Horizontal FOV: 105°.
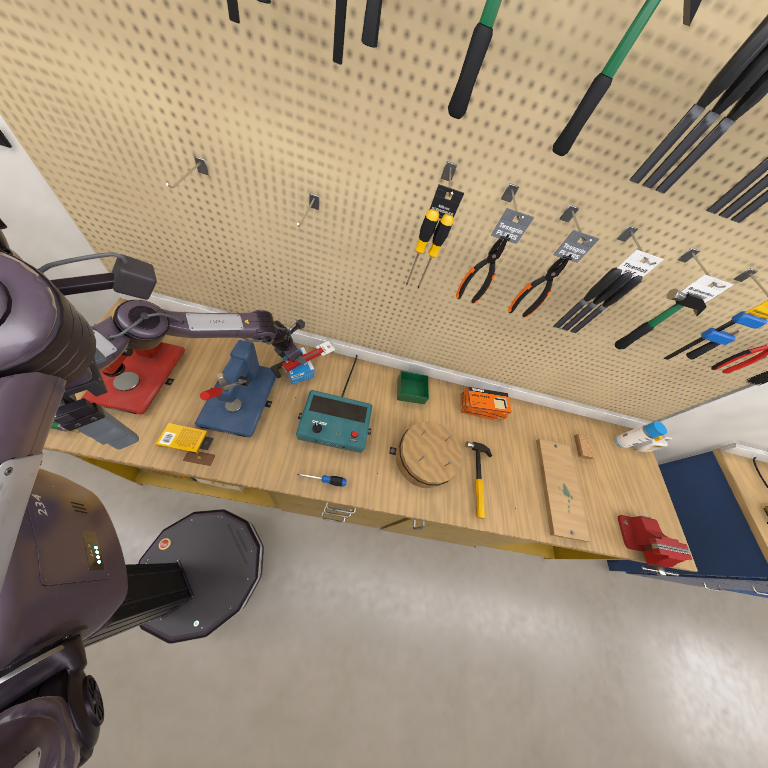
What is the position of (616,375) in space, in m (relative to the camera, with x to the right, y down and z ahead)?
(0.989, -0.036, 1.237)

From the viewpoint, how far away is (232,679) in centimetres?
137.1

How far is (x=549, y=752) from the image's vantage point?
149.9 cm

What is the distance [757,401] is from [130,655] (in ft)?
9.926

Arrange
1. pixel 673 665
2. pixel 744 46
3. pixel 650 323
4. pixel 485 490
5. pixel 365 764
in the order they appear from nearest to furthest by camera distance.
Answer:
pixel 744 46 → pixel 650 323 → pixel 485 490 → pixel 365 764 → pixel 673 665

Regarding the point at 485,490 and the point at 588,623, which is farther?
the point at 588,623

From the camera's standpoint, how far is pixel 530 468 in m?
1.277

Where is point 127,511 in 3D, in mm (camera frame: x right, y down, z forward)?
(-1407, 700, 1594)

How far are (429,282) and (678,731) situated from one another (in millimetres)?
2886

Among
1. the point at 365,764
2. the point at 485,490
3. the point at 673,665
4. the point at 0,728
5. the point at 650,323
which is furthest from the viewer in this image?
the point at 673,665

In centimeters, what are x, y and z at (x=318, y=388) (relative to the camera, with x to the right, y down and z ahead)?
(-27.8, 1.9, 123.4)

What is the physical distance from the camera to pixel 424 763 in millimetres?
1378

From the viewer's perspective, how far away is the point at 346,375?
1298mm

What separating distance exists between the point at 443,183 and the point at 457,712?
2.332 m

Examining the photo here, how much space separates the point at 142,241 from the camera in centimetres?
99.7

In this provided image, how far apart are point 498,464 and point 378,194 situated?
1099mm

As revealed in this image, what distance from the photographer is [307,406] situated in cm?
111.7

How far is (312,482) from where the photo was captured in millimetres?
1041

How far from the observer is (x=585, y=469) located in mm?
1341

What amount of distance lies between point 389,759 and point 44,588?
185.5cm

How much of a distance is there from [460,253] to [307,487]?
922 millimetres

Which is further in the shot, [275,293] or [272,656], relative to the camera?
[272,656]

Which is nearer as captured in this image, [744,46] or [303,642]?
[744,46]
